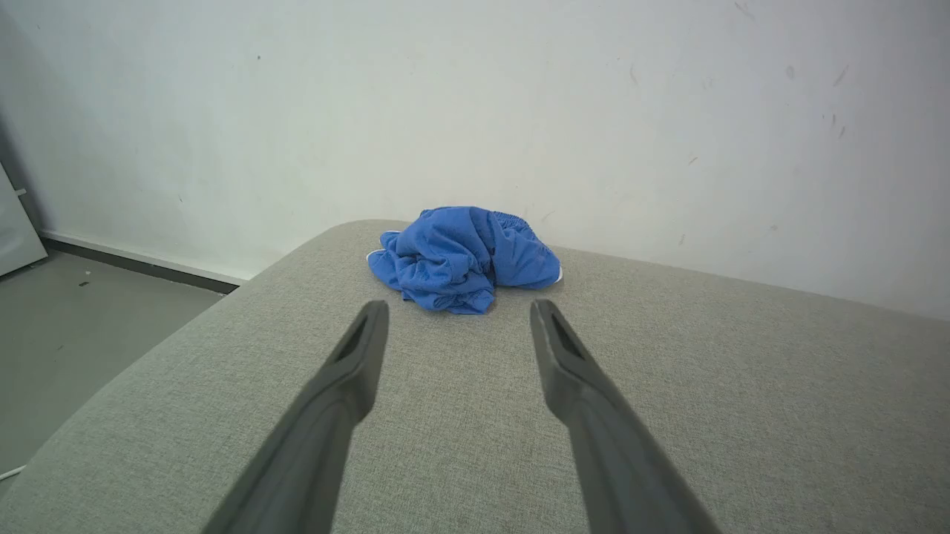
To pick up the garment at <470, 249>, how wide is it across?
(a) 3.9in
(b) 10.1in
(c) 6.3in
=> a
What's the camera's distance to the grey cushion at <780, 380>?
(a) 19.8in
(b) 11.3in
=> b
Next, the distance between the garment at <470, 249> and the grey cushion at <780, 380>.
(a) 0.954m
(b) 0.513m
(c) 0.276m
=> c
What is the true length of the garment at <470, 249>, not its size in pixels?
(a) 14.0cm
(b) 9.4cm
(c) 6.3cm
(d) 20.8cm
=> d
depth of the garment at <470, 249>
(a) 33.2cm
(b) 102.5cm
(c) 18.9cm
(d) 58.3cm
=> a
